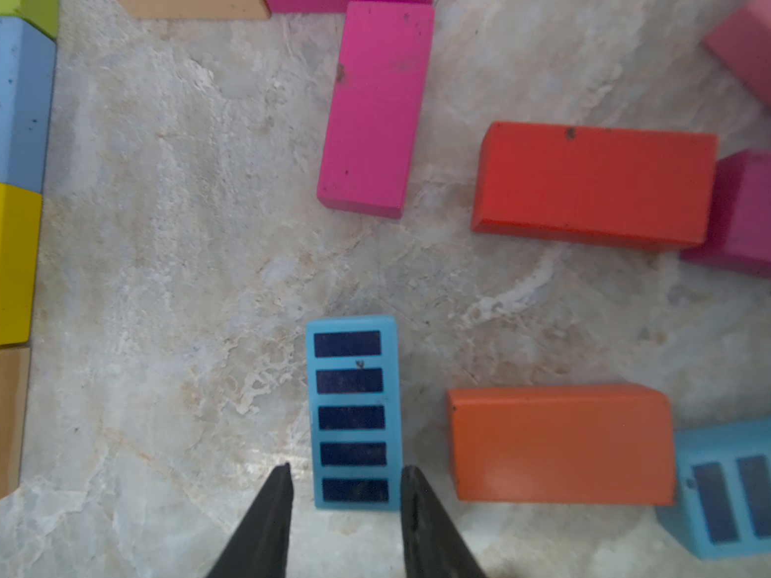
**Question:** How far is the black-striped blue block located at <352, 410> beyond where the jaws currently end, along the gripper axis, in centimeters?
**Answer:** 1.6

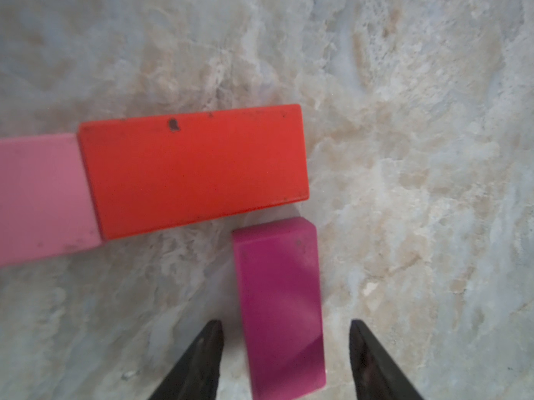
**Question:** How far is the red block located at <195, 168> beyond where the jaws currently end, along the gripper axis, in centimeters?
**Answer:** 0.7

